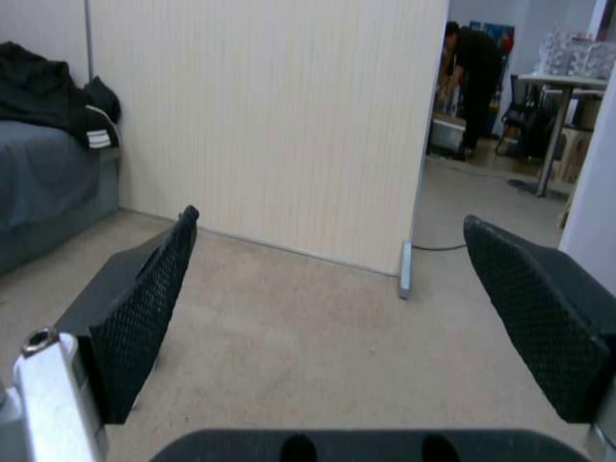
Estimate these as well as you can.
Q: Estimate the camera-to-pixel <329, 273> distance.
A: 1.110 metres
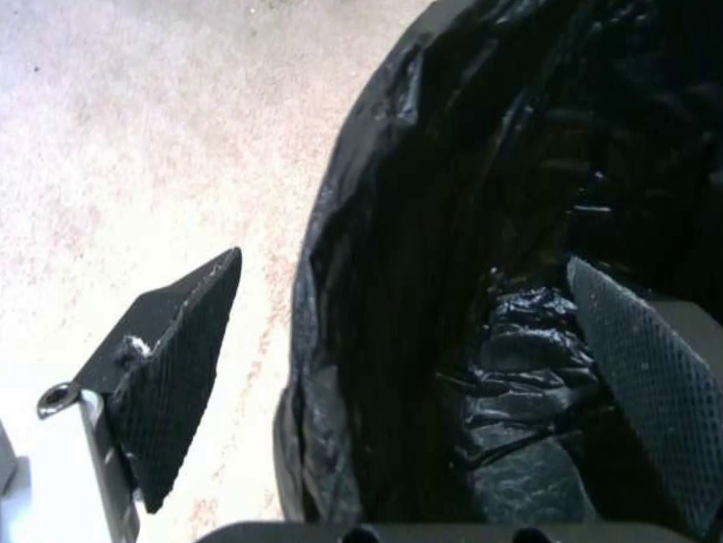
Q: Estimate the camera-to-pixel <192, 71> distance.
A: 0.558 metres
